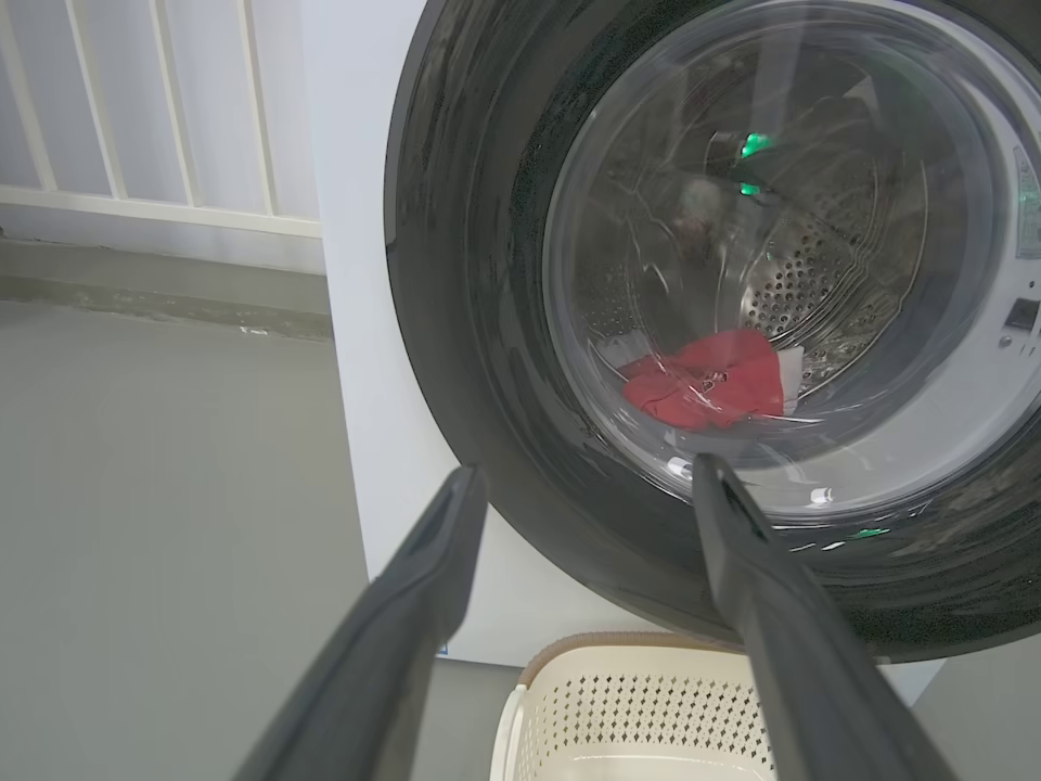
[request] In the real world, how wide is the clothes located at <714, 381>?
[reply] Somewhere near 6.7 cm.
